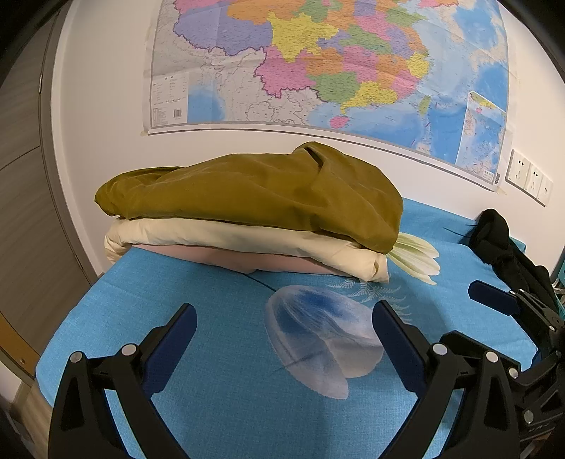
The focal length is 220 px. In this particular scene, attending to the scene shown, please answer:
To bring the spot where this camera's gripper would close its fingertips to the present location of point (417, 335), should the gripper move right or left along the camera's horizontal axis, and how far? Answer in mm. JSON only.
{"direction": "right", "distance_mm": 57}

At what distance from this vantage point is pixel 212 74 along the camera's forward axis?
36.0cm

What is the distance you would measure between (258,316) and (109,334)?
0.166 meters

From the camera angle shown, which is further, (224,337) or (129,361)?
(224,337)

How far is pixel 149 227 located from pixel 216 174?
0.384 ft

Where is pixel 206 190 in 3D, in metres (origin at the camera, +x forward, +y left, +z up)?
(0.240, 0.090, 0.058)

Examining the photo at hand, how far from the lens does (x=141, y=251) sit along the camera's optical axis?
0.268 m

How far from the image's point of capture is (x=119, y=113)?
1.444ft

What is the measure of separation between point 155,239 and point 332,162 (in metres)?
0.258

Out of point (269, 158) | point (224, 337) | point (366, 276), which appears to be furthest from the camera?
point (269, 158)

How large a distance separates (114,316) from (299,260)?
0.228 meters

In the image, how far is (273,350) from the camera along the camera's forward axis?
0.175 meters

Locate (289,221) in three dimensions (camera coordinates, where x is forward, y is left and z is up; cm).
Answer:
(22.9, -0.8, 1.9)

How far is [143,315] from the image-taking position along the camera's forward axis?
18.7 centimetres

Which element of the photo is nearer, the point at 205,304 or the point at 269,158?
the point at 205,304

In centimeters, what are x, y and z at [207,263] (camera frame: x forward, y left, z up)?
(25.9, 9.4, -3.1)

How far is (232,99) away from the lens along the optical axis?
390 millimetres

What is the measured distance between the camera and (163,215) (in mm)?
249

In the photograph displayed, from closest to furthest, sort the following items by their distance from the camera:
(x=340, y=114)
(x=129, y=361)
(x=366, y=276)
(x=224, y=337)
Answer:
(x=129, y=361), (x=224, y=337), (x=366, y=276), (x=340, y=114)

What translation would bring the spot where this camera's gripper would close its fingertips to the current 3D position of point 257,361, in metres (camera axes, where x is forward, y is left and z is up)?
(0.033, 0.021, -0.069)

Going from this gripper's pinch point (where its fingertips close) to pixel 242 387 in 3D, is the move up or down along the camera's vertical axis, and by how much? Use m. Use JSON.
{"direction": "down", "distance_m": 0.083}

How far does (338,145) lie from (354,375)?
40.0cm

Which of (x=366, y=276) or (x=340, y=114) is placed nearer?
(x=366, y=276)

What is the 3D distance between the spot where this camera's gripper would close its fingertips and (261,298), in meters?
0.105

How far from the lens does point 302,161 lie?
272 millimetres

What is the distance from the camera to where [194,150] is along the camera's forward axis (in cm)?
47.6

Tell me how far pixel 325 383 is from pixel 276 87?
18.78 inches
